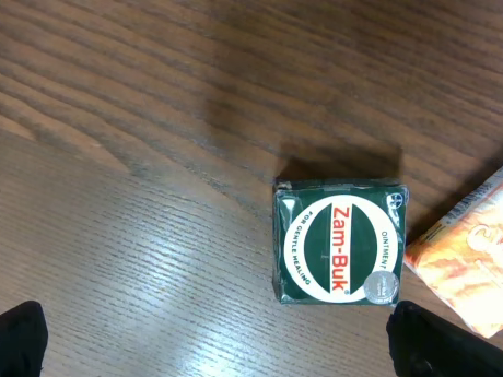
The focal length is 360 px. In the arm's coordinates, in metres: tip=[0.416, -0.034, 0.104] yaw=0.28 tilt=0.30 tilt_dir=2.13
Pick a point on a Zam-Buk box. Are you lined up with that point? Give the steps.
Zam-Buk box: pixel (340, 245)
Where the gripper would land: (228, 224)
Gap right in the image ≈ 0.055 m
Gap up in the image ≈ -0.002 m
Image right, in the arm's axes = (cos(yaw), sin(yaw)) = (cos(0.28), sin(0.28)) = (0.961, 0.276)
Image up, in the arm's axes = (-sin(yaw), cos(yaw)) = (-0.276, 0.961)
Move = gap right × image right + gap up × image up = 0.055 × (0.961, 0.276) + (-0.002) × (-0.276, 0.961) = (0.053, 0.013) m
Target = tip + move = (0.416, -0.034) + (0.053, 0.013) = (0.469, -0.021) m
Length of the move = √(0.053² + 0.013²) = 0.055 m
Lined up (within 0.02 m)? 0.055 ≥ 0.02, so no
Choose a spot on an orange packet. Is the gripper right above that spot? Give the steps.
Orange packet: pixel (479, 262)
Where the gripper would land: (228, 224)
Gap right in the image ≈ 0.121 m
Gap up in the image ≈ -0.008 m
Image right, in the arm's axes = (cos(yaw), sin(yaw)) = (cos(0.28), sin(0.28)) = (0.961, 0.276)
Image up, in the arm's axes = (-sin(yaw), cos(yaw)) = (-0.276, 0.961)
Move = gap right × image right + gap up × image up = 0.121 × (0.961, 0.276) + (-0.008) × (-0.276, 0.961) = (0.118, 0.026) m
Target = tip + move = (0.416, -0.034) + (0.118, 0.026) = (0.534, -0.008) m
Length of the move = √(0.118² + 0.026²) = 0.121 m
Lined up (within 0.02 m)? 0.121 ≥ 0.02, so no
